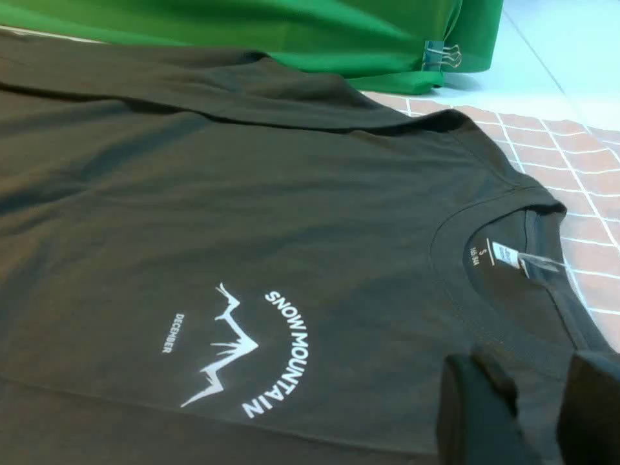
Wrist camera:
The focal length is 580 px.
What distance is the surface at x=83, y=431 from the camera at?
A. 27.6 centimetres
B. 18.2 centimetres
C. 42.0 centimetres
A.
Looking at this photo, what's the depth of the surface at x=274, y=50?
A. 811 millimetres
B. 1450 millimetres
A.
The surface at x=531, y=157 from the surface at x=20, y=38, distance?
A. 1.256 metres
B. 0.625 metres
B.
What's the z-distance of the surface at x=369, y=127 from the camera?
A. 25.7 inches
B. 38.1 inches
A.
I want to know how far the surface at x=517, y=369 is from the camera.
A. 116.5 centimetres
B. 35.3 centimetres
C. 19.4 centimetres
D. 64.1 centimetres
B.
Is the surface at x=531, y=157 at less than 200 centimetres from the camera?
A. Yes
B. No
A.
